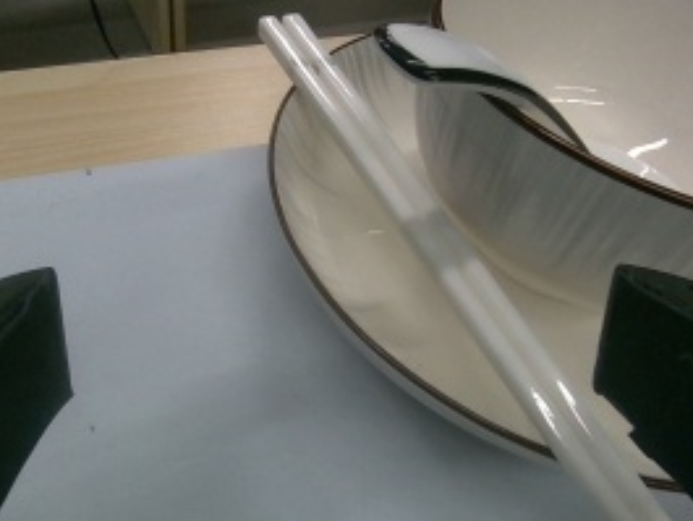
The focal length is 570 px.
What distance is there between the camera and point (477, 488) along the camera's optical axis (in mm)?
145

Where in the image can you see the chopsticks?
[451, 273]

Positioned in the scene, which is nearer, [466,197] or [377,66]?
[466,197]

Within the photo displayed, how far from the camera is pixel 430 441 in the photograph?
5.90 inches

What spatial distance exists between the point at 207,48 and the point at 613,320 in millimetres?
1568

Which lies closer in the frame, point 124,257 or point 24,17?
point 124,257

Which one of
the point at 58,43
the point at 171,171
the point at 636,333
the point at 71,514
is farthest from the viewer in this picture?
the point at 58,43

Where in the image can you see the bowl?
[662,106]

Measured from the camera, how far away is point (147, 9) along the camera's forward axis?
4.430 ft

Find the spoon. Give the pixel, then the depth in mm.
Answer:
(466, 66), 99 mm

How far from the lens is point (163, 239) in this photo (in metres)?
0.174

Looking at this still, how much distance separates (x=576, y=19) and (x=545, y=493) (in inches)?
5.41

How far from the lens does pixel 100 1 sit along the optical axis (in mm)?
1492

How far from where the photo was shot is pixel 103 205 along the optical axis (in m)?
0.178

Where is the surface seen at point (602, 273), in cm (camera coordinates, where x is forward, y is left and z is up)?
(12.8, -5.4, -0.3)

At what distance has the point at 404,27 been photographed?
10.2 cm

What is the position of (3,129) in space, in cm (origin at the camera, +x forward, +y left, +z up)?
(22.3, 14.5, 5.6)

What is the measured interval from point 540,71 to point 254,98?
0.134 metres

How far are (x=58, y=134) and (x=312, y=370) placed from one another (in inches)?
6.18

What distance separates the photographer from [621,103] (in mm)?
189
